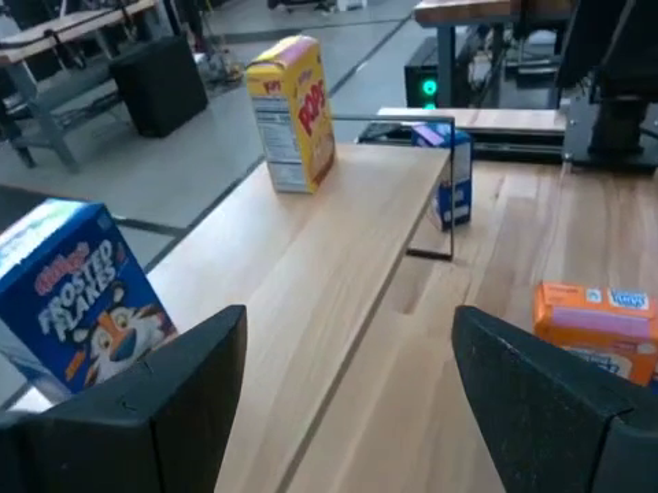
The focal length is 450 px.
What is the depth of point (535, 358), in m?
0.077
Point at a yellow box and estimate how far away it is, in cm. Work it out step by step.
Position in the image: (291, 112)
Edges: (279, 41), (306, 193)
Size in the image = √((306 - 279)² + (193 - 41)²) = 154 px
Actual size ≈ 13.4 cm
Depth = focal length · actual size / size in the image = 450 · 13.4 / 154 = 39.2 cm
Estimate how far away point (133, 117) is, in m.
3.286
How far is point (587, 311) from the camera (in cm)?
28.9
